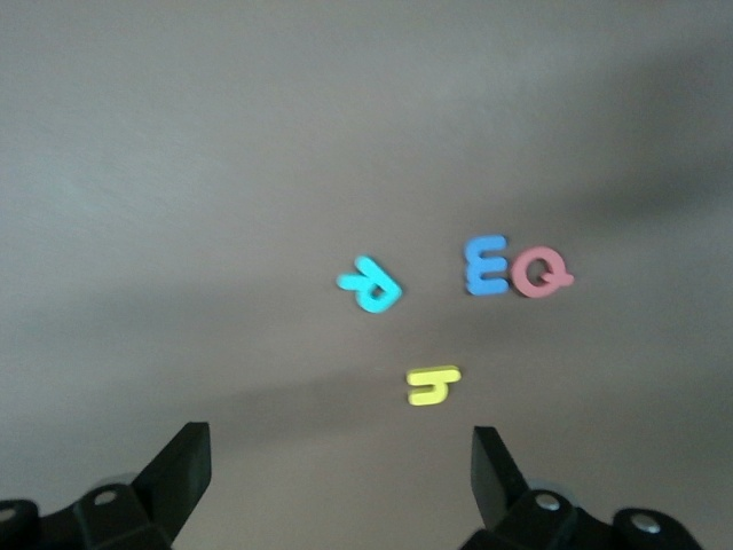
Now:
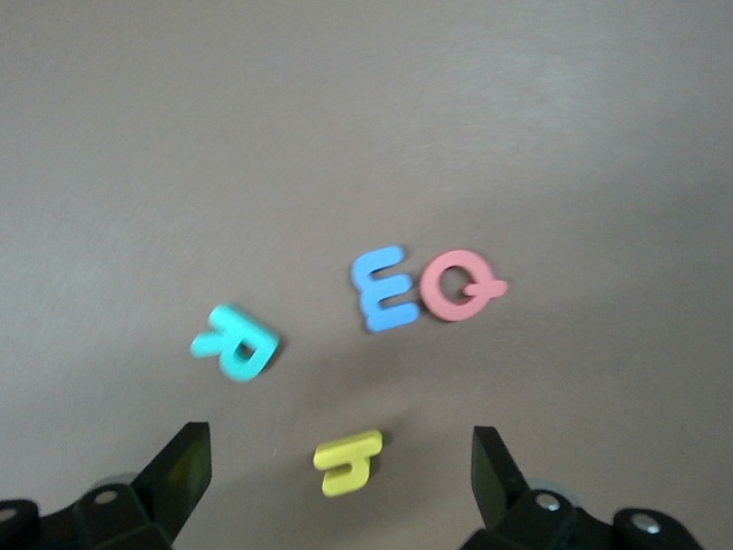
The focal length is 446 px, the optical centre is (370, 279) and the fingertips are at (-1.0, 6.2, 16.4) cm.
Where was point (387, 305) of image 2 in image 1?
[485, 278]
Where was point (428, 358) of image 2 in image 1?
[506, 320]
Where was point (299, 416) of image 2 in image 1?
[405, 344]
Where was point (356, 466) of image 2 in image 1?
[438, 388]
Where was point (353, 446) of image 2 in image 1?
[437, 373]
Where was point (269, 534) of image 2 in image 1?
[364, 424]
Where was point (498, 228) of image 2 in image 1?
[576, 236]
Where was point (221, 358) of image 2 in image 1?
[358, 293]
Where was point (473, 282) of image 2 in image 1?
[550, 272]
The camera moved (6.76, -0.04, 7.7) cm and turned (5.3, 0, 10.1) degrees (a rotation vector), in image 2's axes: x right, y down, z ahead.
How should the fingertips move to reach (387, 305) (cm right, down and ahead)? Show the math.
In image 1: (485, 278)
Lens distortion: small
Corrected for the turn = (485, 278) rotated by (-5.3, 0, -10.1) degrees = (487, 299)
Shift in x = 487 − 387 = 100 px
Pixels from centre = 487 − 370 = 117 px
Depth = (focal length × move right − pixels from centre × move ahead) / shift = (446 × 6.76 − 117 × 7.7) / 100 = (3014.96 − 900.9) / 100 = 2114.06 / 100 = 21.1 cm
Right of the camera = (x − centre x) × depth / focal length = (387 − 370) × 21.1 / 446 = 0.8 cm
Down from the camera = (y − centre y) × depth / focal length = (305 − 279) × 21.1 / 446 = 1.2 cm
From the fingertips = (right, down, depth) − fingertips = (0.8, 1.2, 21.1) − (-1.0, 6.2, 16.4) = (1.8, -5.0, 4.7) cm
Would closing now pinch that exact spot? no
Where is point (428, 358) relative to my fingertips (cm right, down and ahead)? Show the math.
In image 1: (506, 320)
Lens distortion: small
Corrected for the turn = (506, 320) rotated by (-5.3, 0, -10.1) degrees = (516, 337)
Shift in x = 516 − 428 = 88 px
Pixels from centre = 516 − 370 = 146 px
Depth = (focal length × move right − pixels from centre × move ahead) / shift = (446 × 6.76 − 146 × 7.7) / 88 = (3014.96 − 1124.2) / 88 = 1890.76 / 88 = 21.5 cm
Right of the camera = (x − centre x) × depth / focal length = (428 − 370) × 21.5 / 446 = 2.8 cm
Down from the camera = (y − centre y) × depth / focal length = (358 − 279) × 21.5 / 446 = 3.8 cm
From the fingertips = (right, down, depth) − fingertips = (2.8, 3.8, 21.5) − (-1.0, 6.2, 16.4) = (3.8, -2.4, 5.1) cm
Would closing now pinch that exact spot? no
